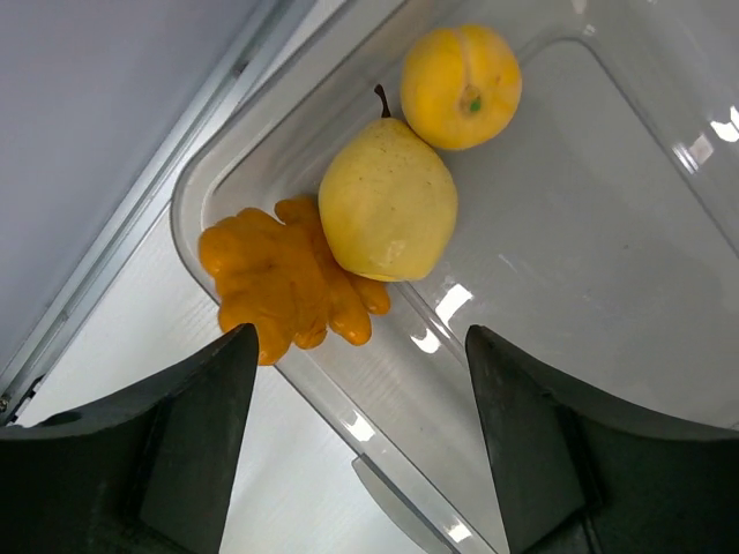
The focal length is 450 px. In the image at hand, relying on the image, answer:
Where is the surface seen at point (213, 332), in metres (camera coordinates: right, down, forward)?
(-0.115, 0.038, 0.326)

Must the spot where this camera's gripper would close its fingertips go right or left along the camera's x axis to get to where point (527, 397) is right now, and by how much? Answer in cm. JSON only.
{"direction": "right", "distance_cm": 3.6}

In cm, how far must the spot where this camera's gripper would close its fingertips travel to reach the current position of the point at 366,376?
13.6

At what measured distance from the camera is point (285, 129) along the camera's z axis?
0.22m

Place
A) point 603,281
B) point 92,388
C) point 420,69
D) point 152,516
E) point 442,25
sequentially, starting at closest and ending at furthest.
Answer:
1. point 152,516
2. point 420,69
3. point 442,25
4. point 603,281
5. point 92,388

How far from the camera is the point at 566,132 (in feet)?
0.92

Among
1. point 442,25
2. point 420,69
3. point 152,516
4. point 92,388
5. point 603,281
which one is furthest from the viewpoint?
point 92,388

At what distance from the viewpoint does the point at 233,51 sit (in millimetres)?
294

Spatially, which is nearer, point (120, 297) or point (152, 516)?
point (152, 516)

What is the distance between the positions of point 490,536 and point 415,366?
0.370 ft

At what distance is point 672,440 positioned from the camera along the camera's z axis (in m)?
0.06

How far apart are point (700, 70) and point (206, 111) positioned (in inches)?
12.53

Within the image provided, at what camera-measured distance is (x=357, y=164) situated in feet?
0.74

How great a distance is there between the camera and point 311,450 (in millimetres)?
339

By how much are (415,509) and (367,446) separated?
1.77 inches

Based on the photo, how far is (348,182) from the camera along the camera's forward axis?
0.733 feet

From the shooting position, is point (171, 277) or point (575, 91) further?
point (171, 277)

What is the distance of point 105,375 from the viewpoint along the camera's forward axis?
0.34 m

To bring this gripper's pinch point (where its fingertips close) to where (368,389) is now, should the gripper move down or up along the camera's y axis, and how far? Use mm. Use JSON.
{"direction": "down", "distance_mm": 46}

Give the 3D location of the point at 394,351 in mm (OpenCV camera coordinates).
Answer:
(16, 49, 315)

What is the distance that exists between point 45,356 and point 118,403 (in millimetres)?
361

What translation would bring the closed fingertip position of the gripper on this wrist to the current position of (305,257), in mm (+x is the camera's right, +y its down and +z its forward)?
(-31, -31, 79)

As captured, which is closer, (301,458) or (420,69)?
(420,69)

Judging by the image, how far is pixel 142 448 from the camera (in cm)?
7.4

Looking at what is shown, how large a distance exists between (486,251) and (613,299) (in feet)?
0.30

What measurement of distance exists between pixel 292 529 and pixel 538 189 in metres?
0.32

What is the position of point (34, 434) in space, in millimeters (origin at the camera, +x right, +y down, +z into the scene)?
(-47, 21, 62)
